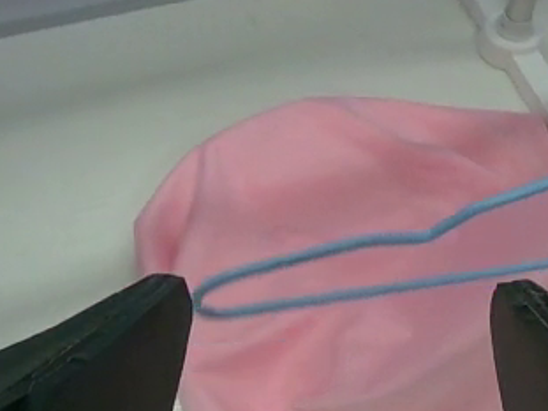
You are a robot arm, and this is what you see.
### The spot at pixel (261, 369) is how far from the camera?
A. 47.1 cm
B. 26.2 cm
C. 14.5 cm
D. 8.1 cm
A

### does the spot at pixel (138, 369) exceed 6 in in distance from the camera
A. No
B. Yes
A

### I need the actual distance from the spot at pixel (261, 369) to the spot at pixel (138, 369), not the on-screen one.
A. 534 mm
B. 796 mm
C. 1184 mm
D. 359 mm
D

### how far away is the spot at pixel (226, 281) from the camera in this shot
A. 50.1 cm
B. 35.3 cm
A

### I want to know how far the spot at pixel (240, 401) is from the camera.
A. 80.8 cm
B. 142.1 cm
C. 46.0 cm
C

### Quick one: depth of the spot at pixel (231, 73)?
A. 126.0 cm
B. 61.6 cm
B

